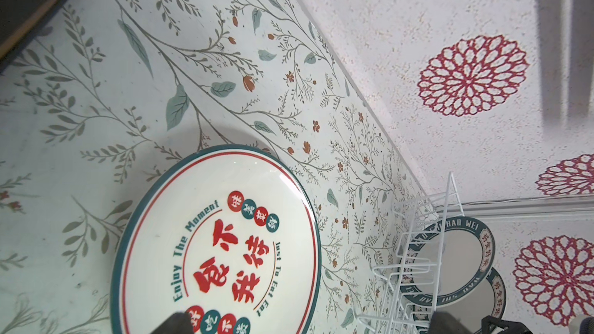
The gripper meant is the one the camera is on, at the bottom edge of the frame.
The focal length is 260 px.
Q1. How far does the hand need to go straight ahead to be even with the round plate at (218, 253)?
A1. 4.6 inches

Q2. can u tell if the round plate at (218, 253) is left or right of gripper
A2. left

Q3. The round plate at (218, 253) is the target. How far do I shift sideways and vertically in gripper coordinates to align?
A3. left by 3.1 inches and down by 2.7 inches

